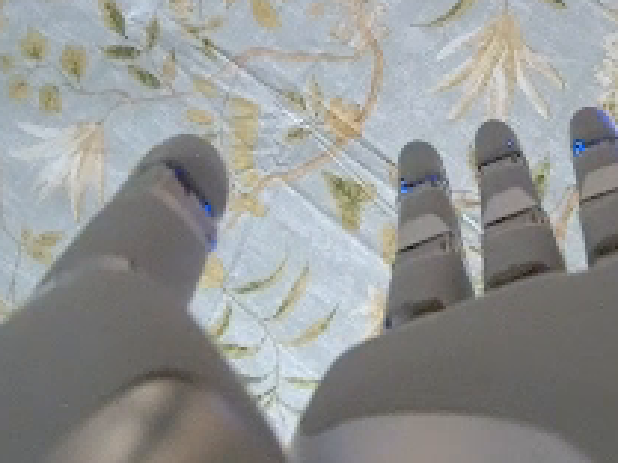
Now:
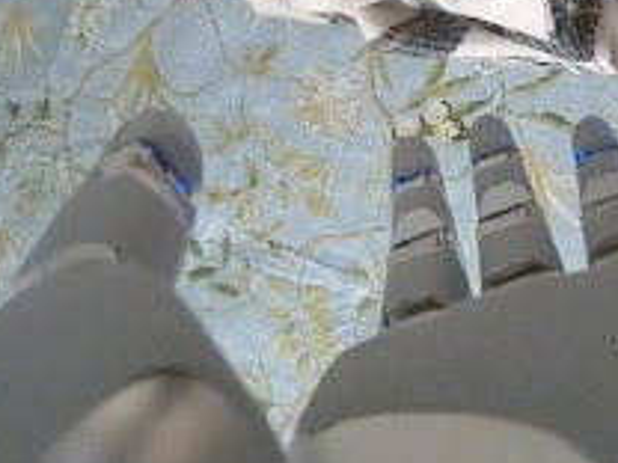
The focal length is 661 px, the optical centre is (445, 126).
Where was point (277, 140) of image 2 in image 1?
out of view
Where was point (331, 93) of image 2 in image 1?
out of view
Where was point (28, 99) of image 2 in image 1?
out of view
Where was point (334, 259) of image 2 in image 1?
[271, 77]
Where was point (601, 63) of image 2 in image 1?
out of view
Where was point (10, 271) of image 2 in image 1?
out of view
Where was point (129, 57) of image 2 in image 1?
out of view
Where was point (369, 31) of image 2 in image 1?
out of view
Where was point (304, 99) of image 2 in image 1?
out of view
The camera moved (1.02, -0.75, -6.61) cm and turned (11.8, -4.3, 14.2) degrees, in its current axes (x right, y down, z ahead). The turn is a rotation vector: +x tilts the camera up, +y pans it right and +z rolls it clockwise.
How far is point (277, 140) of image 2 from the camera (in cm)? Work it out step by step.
In image 1: out of view, so can't triangulate
Depth ≈ 73.8 cm
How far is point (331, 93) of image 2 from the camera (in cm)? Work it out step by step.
In image 1: out of view, so can't triangulate
Depth ≈ 72.8 cm
